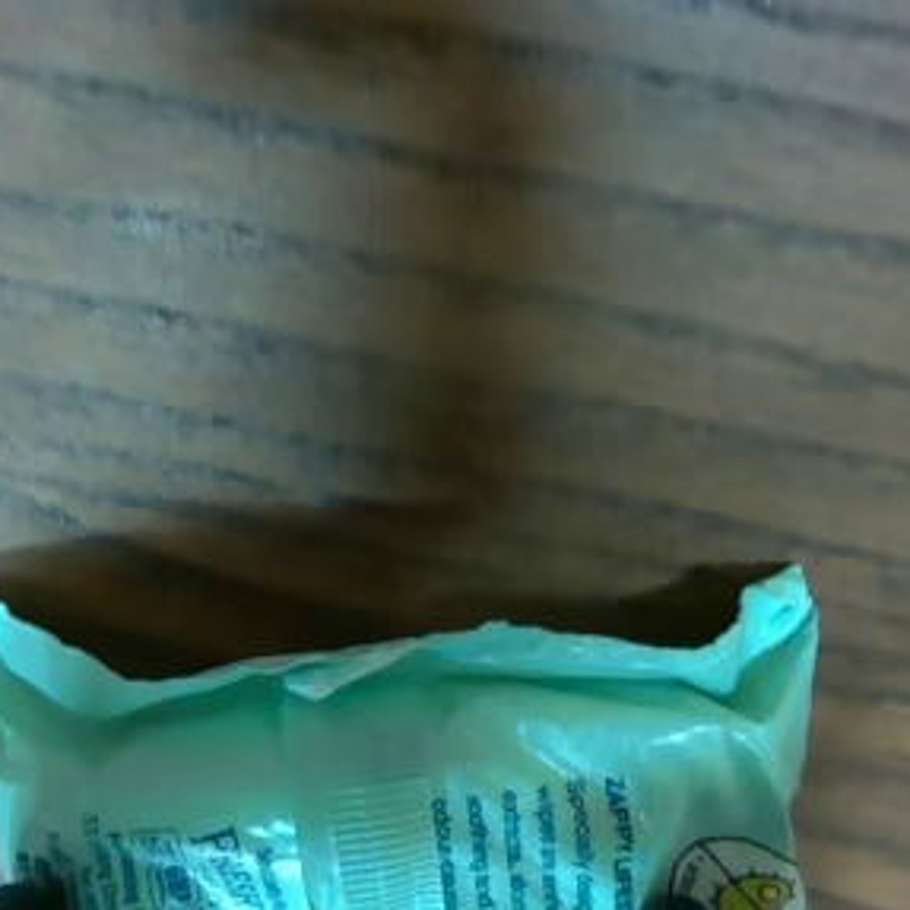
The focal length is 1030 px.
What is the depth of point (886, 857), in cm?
10.9
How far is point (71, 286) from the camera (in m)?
0.09
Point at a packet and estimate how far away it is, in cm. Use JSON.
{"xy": [359, 835], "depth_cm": 8.7}
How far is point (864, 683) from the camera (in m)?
0.10
